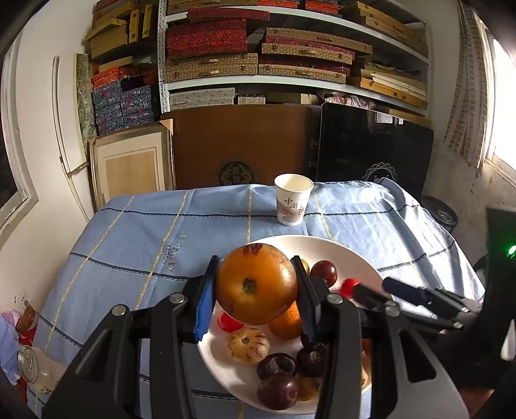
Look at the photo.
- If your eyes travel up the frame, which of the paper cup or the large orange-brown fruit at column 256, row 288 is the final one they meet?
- The paper cup.
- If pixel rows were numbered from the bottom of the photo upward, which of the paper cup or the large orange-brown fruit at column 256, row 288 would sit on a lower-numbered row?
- The large orange-brown fruit.
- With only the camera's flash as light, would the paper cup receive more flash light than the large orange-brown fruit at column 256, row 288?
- No.
